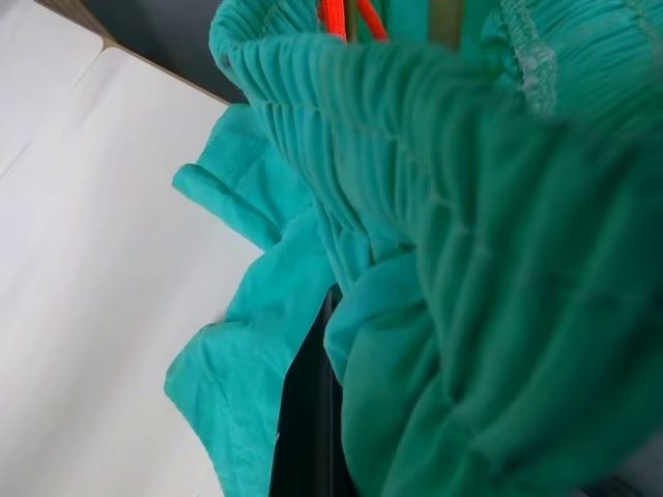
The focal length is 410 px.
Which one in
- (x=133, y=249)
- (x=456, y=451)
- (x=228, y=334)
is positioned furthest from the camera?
(x=133, y=249)

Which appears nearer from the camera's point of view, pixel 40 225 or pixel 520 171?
pixel 520 171

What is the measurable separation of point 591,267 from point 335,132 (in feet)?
0.173

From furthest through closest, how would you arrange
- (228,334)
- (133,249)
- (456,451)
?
(133,249)
(228,334)
(456,451)

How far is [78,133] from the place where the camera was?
348 millimetres

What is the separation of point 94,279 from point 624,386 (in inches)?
12.62

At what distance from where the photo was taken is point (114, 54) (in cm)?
37.1

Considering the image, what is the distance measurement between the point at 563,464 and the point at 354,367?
38 millimetres

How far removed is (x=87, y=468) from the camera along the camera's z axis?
0.258m

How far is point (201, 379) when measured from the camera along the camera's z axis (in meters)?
0.218

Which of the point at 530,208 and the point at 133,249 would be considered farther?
the point at 133,249

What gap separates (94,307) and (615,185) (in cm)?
31.5

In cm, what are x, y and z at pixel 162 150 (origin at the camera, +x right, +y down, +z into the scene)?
(-13.1, -7.8, 32.0)

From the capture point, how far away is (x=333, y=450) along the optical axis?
6.0 centimetres

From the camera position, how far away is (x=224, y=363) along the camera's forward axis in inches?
8.56

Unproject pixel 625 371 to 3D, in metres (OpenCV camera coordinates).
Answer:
(0.050, 0.021, 0.069)

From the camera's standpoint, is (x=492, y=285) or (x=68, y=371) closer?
(x=492, y=285)

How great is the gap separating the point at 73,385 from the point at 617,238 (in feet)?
1.055

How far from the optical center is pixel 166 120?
1.077ft

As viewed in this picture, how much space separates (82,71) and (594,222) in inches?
17.17

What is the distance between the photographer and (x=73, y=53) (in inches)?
15.10

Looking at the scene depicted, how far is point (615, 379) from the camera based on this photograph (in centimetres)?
6.9

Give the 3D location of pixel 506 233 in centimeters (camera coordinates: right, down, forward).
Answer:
(3.4, -0.3, 7.9)
